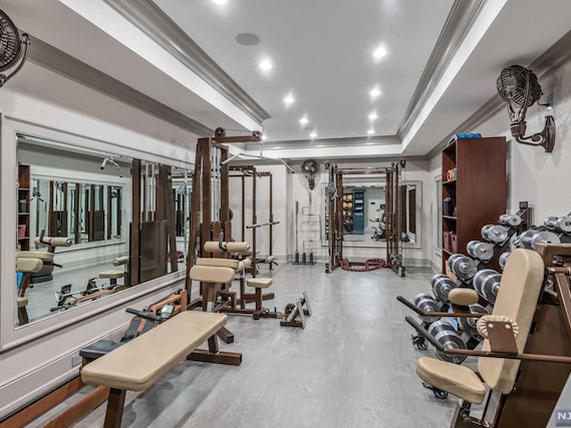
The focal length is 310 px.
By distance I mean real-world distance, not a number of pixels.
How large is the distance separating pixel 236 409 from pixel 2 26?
2.93 m

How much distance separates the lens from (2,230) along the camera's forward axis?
7.00 ft

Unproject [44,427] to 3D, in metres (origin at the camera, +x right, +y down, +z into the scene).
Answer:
(-1.36, 1.21, 1.74)

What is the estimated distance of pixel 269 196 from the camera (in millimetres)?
8182

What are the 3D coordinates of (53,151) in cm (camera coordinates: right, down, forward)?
(-198, -53, 262)

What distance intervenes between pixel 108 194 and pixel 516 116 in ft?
13.0

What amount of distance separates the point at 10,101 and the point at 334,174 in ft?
19.7

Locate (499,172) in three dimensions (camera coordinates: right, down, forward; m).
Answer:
(2.35, -0.45, 3.46)

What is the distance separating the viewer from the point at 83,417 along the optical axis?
217 centimetres

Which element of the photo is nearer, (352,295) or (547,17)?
(547,17)

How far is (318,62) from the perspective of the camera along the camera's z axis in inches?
143

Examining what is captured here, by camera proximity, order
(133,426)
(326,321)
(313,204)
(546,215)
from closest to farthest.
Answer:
1. (133,426)
2. (546,215)
3. (326,321)
4. (313,204)

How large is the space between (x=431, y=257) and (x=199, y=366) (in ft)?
21.2

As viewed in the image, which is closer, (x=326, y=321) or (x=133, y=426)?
(x=133, y=426)

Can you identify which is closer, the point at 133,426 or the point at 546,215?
the point at 133,426

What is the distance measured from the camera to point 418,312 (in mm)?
2245

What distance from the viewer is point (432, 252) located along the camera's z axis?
7578mm

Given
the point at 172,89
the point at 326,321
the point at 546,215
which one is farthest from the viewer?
the point at 326,321

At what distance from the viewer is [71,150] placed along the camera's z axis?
278cm

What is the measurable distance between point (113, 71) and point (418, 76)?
3.52 meters

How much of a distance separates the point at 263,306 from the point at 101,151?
118 inches

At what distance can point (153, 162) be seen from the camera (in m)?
3.82

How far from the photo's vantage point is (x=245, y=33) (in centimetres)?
300
